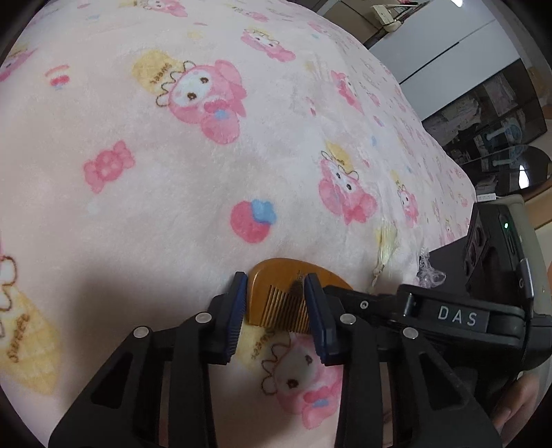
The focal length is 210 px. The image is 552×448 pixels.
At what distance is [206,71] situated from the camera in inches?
5.22

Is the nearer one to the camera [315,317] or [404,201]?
[315,317]

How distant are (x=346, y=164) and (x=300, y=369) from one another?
0.20 metres

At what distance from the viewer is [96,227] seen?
74 millimetres

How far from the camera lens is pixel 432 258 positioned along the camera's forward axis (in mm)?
274

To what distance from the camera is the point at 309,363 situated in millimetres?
119

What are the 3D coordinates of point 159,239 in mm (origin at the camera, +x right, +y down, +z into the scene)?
(-57, 7, 94)

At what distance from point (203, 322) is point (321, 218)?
11.7 centimetres

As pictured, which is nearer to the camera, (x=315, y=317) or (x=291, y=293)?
(x=315, y=317)

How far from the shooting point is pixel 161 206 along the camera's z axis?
3.86 inches

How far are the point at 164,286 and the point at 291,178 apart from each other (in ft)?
0.38

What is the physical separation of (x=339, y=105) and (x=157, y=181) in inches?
10.43

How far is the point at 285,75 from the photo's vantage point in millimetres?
198

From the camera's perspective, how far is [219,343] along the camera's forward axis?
0.227 feet

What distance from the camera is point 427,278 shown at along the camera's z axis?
24.8cm

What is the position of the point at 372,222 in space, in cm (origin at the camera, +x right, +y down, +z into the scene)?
(10.5, -0.3, 21.0)

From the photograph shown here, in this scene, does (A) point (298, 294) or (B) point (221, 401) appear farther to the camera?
(A) point (298, 294)

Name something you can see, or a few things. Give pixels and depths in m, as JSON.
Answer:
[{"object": "comb", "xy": [276, 299], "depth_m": 0.120}, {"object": "blanket", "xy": [172, 172], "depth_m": 0.106}]
